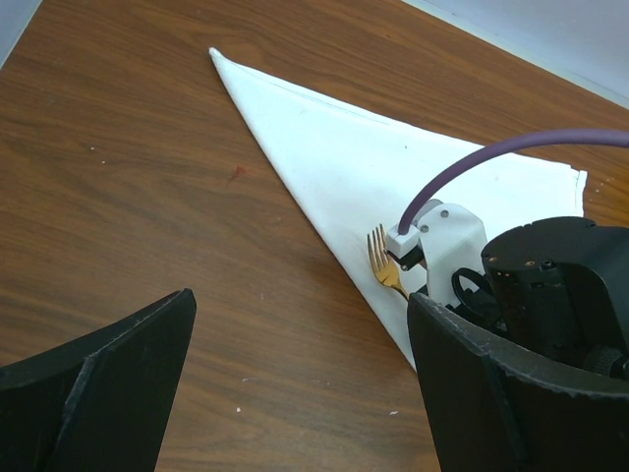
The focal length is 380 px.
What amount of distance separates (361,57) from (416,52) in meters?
0.075

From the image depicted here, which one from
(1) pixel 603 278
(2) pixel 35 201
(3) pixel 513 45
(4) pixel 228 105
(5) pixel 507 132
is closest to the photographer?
(1) pixel 603 278

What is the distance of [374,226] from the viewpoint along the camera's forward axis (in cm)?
40.8

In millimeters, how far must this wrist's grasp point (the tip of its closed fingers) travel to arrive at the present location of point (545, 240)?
127

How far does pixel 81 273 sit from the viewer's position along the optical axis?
0.334 m

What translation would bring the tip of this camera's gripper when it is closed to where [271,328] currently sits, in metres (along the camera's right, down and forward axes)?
(-0.038, 0.061, 0.215)

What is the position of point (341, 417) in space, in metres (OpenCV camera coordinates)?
(0.020, 0.169, 0.363)

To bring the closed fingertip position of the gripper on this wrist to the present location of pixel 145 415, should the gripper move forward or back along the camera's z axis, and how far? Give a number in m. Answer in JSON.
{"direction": "back", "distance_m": 0.041}

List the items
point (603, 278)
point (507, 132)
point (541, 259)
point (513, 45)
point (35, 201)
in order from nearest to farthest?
point (603, 278), point (541, 259), point (35, 201), point (507, 132), point (513, 45)

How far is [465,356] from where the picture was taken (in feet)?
0.303

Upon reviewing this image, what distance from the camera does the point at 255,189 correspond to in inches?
15.20

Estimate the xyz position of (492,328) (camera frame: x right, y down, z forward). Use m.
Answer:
(0.115, 0.060, 0.254)

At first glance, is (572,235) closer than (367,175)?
Yes

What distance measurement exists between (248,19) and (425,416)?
0.463 metres

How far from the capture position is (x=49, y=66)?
362 millimetres

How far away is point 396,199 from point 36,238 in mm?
346

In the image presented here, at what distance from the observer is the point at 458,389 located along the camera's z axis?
97 mm

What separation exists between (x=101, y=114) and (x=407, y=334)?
0.371 meters

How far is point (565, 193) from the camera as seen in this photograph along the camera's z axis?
0.477 m

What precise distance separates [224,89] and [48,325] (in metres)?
0.275

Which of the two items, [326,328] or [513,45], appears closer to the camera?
[326,328]

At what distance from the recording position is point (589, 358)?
0.175 meters

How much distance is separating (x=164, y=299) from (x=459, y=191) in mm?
384

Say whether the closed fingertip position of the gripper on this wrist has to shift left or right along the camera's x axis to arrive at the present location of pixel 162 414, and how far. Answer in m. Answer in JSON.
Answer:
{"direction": "left", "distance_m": 0.041}

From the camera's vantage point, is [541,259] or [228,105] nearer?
[541,259]

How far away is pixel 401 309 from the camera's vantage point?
396 millimetres

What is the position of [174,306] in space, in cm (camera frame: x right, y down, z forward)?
(-4.9, 2.3, 12.9)
